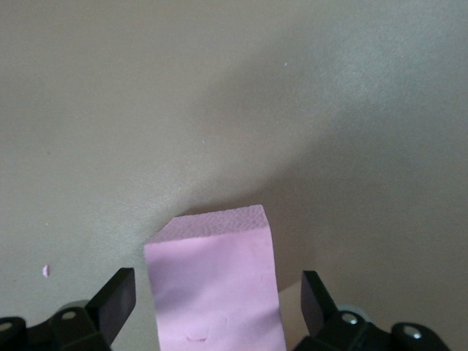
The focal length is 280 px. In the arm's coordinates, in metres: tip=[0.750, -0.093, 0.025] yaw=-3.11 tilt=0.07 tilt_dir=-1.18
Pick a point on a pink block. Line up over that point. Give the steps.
Pink block: pixel (210, 261)
Where the gripper would land: (218, 285)
Gap right in the image ≈ 0.000 m
Gap up in the image ≈ 0.024 m
Image right, in the arm's axes = (cos(yaw), sin(yaw)) = (cos(-3.11), sin(-3.11)) = (-1.000, -0.032)
Image up, in the arm's axes = (-sin(yaw), cos(yaw)) = (0.032, -1.000)
Move = gap right * image right + gap up * image up = 0.000 * (-1.000, -0.032) + 0.024 * (0.032, -1.000) = (0.001, -0.024) m
New position = tip + move = (0.750, -0.093) + (0.001, -0.024) = (0.751, -0.117) m
Distance to move = sqrt(0.001^2 + (-0.024)^2) = 0.024 m
Lined up to begin with (within 0.02 m)? 0.024 >= 0.02, so no
